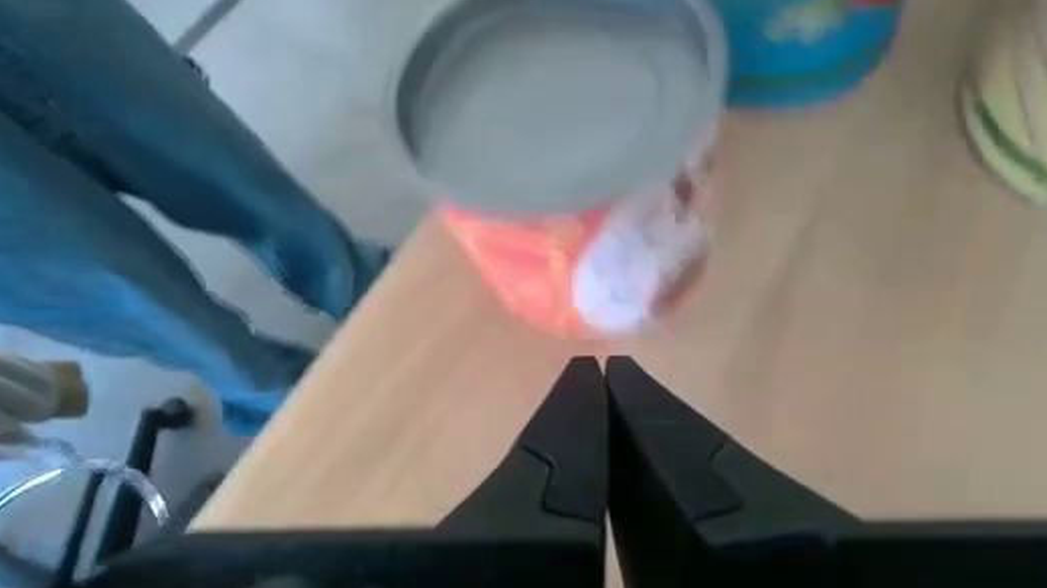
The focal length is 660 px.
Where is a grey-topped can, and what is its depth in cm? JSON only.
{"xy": [566, 122], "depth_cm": 11.8}
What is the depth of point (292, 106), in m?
1.489
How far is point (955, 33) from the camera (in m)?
0.171
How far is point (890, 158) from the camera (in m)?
0.159
